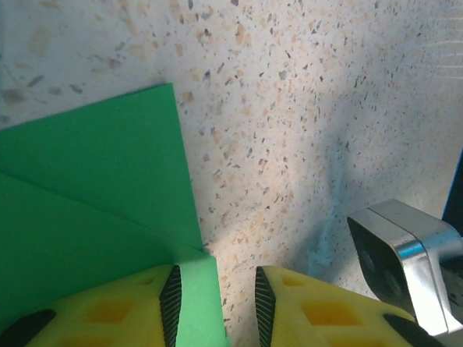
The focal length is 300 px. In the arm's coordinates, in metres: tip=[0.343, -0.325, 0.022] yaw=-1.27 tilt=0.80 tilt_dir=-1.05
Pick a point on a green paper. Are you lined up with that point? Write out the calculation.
Green paper: pixel (110, 154)
Going straight down, the gripper lands at: (196, 265)
Error right in the image ≈ -0.025 m
Error up in the image ≈ 0.042 m
Image right, in the arm's axes = (cos(yaw), sin(yaw)) = (cos(-1.27), sin(-1.27)) = (0.296, -0.955)
Image up, in the arm's axes = (-sin(yaw), cos(yaw)) = (0.955, 0.296)
Move = error right × image right + error up × image up = -0.025 × (0.296, -0.955) + 0.042 × (0.955, 0.296) = (0.033, 0.036) m
Target = tip + move = (0.343, -0.325) + (0.033, 0.036) = (0.376, -0.289) m
Length of the move = √(0.033² + 0.036²) = 0.049 m
Lined up (within 0.02 m)? 0.049 ≥ 0.02, so no
